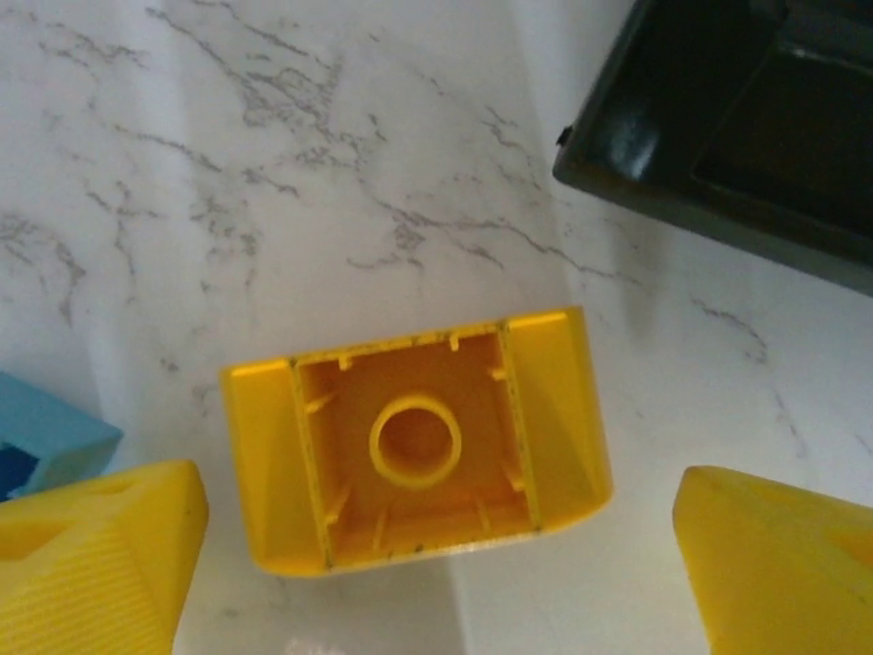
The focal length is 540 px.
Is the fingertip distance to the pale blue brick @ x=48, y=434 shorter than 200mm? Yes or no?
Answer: yes
